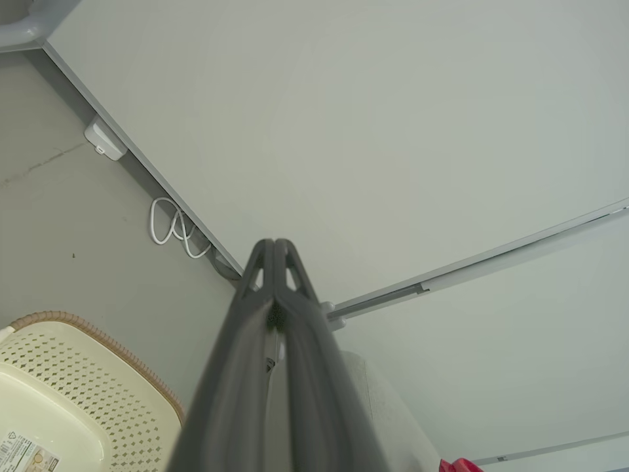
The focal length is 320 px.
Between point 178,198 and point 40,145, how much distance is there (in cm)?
30.1

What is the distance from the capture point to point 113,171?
69.9 cm

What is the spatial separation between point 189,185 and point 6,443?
1.842 ft

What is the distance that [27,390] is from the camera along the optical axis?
15.29 inches

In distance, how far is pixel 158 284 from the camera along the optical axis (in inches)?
27.39

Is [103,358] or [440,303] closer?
[103,358]

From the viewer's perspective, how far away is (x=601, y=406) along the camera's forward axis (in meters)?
1.224

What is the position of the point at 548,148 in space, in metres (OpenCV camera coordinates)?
(0.497, -0.187, 0.707)

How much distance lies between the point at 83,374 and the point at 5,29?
61.8 centimetres

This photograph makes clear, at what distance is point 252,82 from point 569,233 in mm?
835

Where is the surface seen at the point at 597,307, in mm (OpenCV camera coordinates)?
(797, 200, 949)

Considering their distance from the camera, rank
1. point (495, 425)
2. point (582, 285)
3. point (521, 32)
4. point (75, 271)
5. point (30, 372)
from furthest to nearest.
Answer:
point (495, 425)
point (582, 285)
point (521, 32)
point (75, 271)
point (30, 372)

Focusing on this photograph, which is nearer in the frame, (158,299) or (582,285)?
(158,299)

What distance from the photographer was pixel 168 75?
61.1 cm

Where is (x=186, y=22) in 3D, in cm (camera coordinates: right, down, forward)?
(-23.9, -40.2, 56.0)

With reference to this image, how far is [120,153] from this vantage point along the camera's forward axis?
2.335ft

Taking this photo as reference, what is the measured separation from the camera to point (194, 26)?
564 mm

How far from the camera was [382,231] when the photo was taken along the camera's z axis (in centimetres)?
82.9

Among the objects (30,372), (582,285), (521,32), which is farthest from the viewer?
(582,285)

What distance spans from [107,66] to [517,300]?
1.180 meters

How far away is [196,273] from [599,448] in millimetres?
1678

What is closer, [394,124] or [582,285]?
[394,124]

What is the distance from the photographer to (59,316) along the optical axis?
33.8 cm
